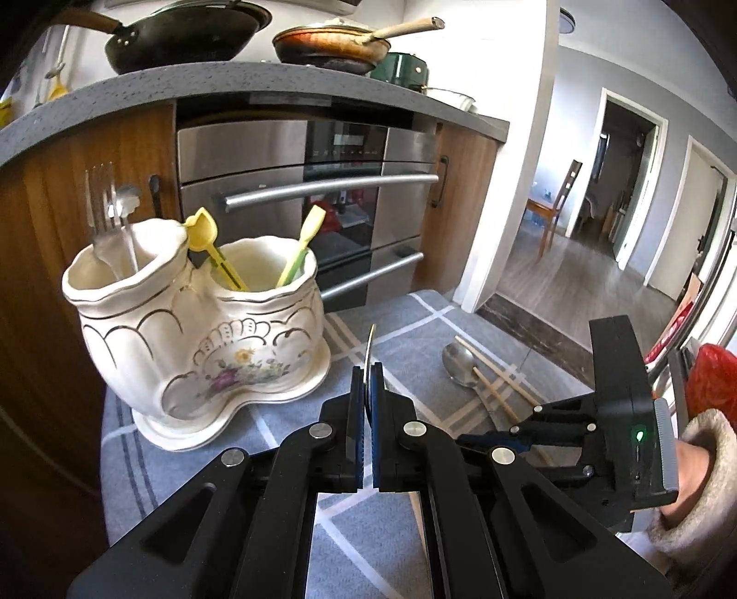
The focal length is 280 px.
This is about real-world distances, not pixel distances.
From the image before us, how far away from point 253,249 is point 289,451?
17.0 cm

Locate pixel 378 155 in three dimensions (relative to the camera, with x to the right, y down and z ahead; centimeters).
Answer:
(1.9, -29.8, 51.1)

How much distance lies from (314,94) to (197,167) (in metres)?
0.196

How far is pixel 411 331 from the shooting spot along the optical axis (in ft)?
1.064

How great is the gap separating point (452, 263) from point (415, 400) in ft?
2.937

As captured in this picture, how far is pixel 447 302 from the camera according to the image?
14.92 inches

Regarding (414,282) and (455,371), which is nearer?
(455,371)

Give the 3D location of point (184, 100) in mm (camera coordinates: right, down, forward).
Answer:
(-246, -272, 242)

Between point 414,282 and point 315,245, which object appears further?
point 414,282

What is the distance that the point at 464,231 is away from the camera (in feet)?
3.266

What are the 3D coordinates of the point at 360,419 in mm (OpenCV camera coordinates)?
(-2, 37, 86)

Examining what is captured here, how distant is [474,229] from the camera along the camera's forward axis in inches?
41.86

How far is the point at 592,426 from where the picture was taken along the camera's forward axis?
0.142 meters

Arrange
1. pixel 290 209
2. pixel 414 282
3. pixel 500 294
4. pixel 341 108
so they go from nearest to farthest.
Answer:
pixel 290 209 → pixel 341 108 → pixel 414 282 → pixel 500 294

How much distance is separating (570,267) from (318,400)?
2561 mm

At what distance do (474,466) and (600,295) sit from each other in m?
2.429

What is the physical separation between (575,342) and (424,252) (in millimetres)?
1015

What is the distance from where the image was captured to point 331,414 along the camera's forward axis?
91 millimetres

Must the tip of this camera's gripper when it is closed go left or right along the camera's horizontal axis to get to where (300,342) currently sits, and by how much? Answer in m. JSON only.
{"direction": "left", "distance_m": 0.045}

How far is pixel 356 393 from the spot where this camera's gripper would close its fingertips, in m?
0.031

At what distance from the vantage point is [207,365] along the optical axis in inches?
5.73

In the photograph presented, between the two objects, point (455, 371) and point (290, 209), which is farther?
point (290, 209)

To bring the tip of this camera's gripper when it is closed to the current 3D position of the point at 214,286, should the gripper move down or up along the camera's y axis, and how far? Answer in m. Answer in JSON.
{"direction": "up", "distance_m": 0.045}

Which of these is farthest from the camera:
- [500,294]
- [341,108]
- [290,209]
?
[500,294]

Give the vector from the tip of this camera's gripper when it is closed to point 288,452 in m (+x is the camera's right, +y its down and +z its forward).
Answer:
(-0.022, 0.006, -0.061)

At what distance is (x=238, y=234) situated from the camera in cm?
39.1

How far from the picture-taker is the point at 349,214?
545 millimetres
